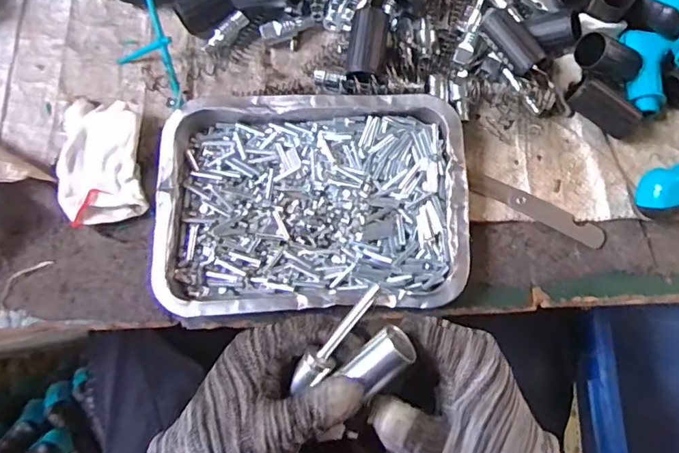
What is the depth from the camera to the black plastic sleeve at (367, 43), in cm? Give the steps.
Opposite edges: (373, 6), (362, 81)
Physical size across the line of sight ~ 6.9 cm
Size in pixels = sqrt((373 - 362)**2 + (81 - 6)**2) = 76 px
Focal length ~ 520 px
Depth = focal length * physical size / size in pixels = 520 * 6.9 / 76 = 47.2 cm
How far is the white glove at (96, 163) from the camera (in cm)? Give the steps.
Opposite edges: (81, 99), (81, 226)
Physical size across the line of sight ~ 11.3 cm
Size in pixels = 226 - 99 = 127 px
Depth = focal length * physical size / size in pixels = 520 * 11.3 / 127 = 46.3 cm
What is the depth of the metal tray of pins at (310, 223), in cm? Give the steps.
Opposite edges: (154, 211), (469, 211)
Physical size across the line of sight ~ 27.1 cm
Size in pixels = 469 - 154 = 315 px
Depth = focal length * physical size / size in pixels = 520 * 27.1 / 315 = 44.7 cm
